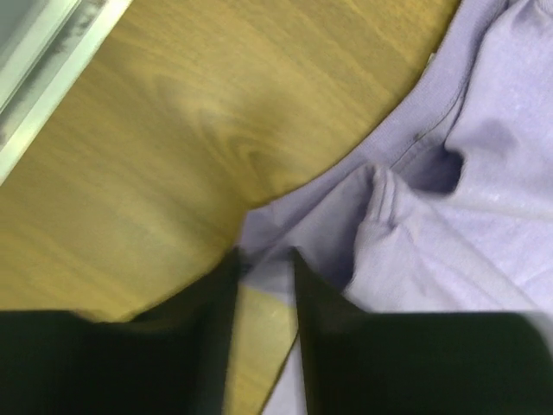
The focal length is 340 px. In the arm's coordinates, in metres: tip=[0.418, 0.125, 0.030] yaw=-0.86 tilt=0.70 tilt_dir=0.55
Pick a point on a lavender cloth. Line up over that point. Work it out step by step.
Lavender cloth: at (416, 226)
Spot straight below the gripper: (262, 247)
Offset right in the picture ≈ 0.063 m
Offset up in the picture ≈ 0.014 m
Picture right, in the arm's axes = (cos(yaw), sin(yaw)) = (cos(-0.86), sin(-0.86)) = (0.652, -0.758)
Picture up, in the arm's axes = (-sin(yaw), cos(yaw)) = (0.758, 0.652)
Move = offset right × picture right + offset up × picture up = 0.063 × (0.652, -0.758) + 0.014 × (0.758, 0.652) = (0.052, -0.039) m
New position = tip + move = (0.418, 0.125) + (0.052, -0.039) = (0.470, 0.086) m
Length of the move = √(0.052² + (-0.039)²) = 0.065 m
Lined up before the move (within 0.02 m)? 0.065 ≥ 0.02, so no
